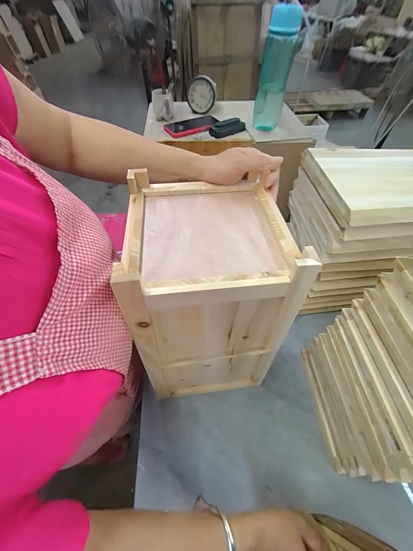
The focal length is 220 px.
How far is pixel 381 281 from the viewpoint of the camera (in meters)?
0.36

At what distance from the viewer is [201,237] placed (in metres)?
0.30

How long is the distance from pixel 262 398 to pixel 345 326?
0.27 meters

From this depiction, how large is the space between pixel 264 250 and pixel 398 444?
351 millimetres

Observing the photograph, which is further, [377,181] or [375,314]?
[377,181]

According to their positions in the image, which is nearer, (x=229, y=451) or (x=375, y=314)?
(x=375, y=314)

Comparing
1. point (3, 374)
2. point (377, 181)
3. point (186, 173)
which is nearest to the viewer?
point (3, 374)

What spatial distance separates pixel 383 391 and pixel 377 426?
62 millimetres

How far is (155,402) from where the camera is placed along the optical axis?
0.53 m

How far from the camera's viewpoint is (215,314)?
28.1 cm

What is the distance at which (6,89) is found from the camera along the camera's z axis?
0.23 m

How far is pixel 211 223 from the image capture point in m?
0.32

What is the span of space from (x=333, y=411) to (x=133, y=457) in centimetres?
95.1

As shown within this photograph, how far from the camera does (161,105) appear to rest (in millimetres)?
676

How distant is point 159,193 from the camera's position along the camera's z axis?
1.142 feet

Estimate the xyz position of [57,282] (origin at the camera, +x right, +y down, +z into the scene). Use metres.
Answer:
(-0.125, 0.006, 0.186)

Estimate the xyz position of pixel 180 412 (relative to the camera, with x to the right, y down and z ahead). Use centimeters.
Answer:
(-6.3, 32.5, 52.9)

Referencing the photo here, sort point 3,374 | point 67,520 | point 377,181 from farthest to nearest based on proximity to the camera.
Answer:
point 377,181
point 67,520
point 3,374

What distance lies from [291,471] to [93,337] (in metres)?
0.52

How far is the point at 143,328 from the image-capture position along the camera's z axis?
0.921 ft

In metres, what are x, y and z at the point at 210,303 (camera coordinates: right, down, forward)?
(0.004, 0.033, 0.256)

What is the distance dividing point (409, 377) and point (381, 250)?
24.7cm

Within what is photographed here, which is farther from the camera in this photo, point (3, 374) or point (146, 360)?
point (146, 360)
